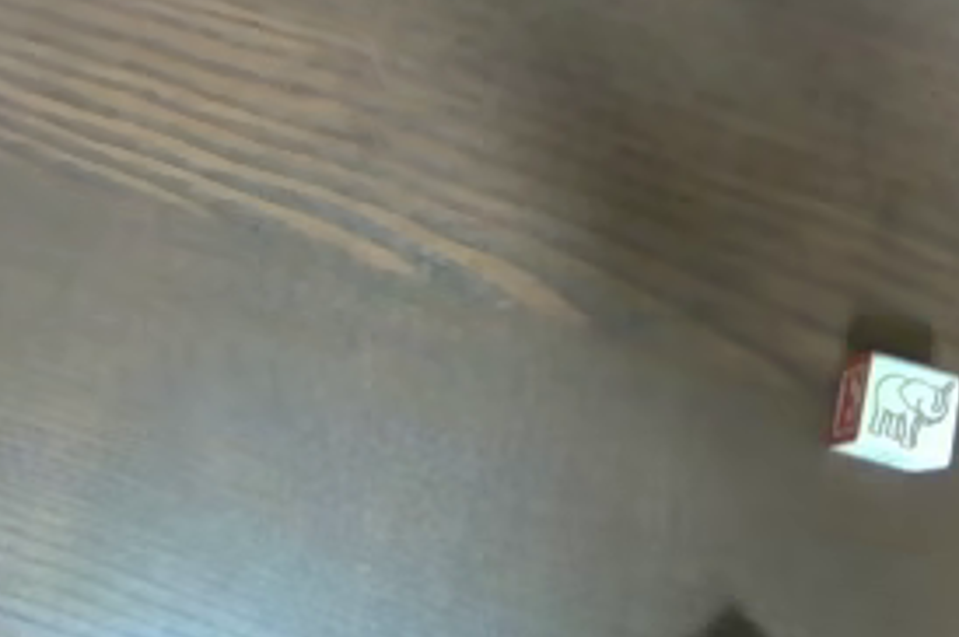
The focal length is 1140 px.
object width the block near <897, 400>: 3.6 centimeters.
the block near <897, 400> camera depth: 36.4 centimeters.
